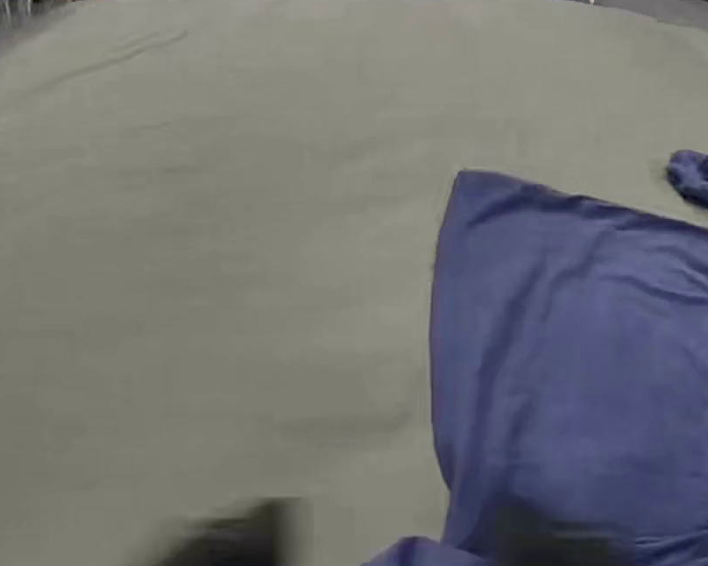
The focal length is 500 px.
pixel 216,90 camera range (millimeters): 537
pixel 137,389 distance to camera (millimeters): 249
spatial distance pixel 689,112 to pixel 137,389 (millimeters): 704
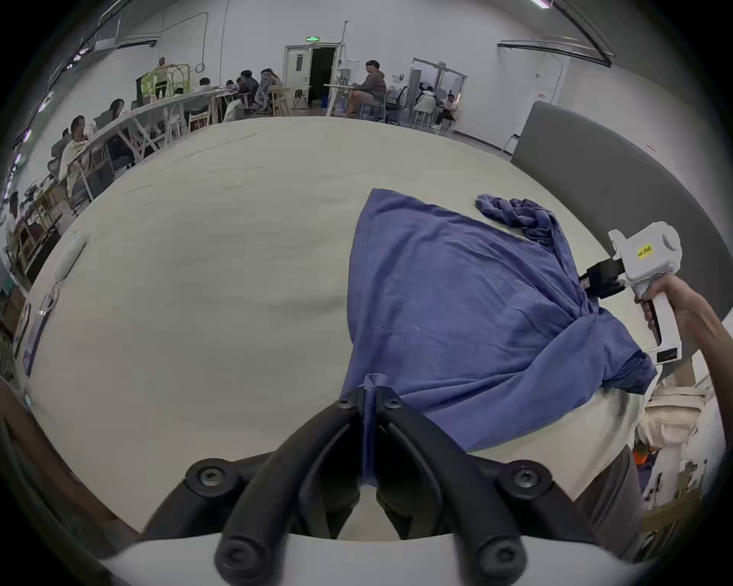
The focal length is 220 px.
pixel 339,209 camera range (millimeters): 285
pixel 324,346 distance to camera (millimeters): 164
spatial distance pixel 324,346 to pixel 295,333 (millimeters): 26
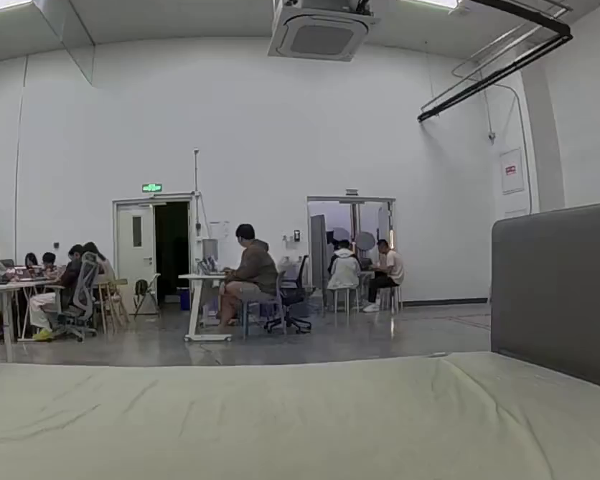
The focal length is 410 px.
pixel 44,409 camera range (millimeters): 797
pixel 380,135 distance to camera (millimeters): 7704
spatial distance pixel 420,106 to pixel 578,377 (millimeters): 7713
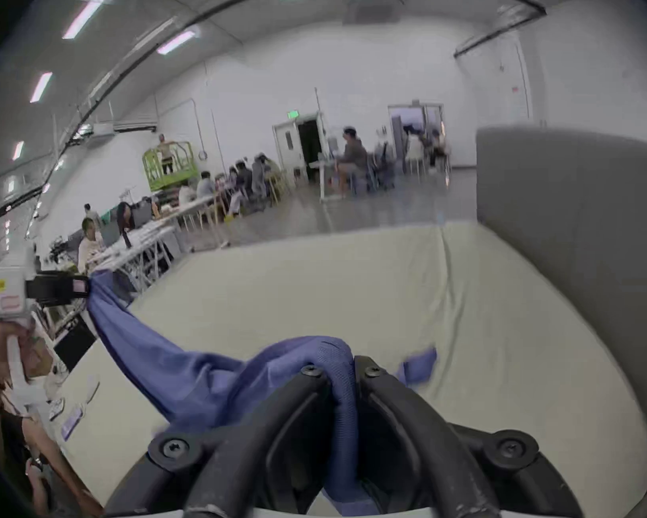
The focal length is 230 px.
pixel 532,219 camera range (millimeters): 567
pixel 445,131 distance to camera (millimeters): 5397
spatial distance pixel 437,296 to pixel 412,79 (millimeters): 7072
